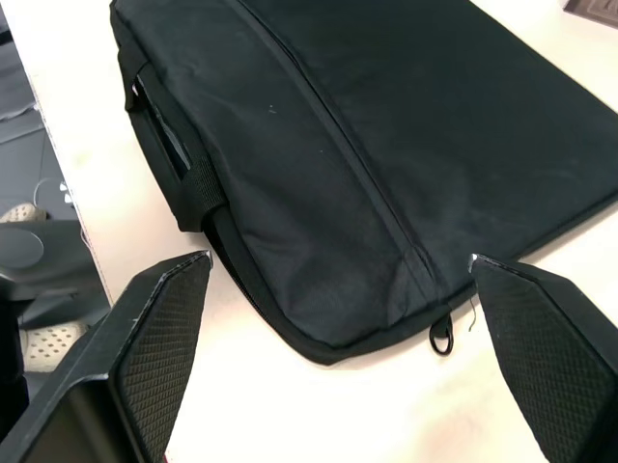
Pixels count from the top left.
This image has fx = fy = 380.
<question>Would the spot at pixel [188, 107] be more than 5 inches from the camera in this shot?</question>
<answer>yes</answer>
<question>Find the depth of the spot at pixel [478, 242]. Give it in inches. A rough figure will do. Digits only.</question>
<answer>9</answer>
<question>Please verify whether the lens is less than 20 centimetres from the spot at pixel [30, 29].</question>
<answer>no</answer>
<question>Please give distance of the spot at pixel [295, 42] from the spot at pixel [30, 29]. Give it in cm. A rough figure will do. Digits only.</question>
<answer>27</answer>
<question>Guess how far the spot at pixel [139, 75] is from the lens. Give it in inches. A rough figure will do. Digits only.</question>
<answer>11</answer>
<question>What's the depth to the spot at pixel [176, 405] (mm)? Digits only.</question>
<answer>77</answer>
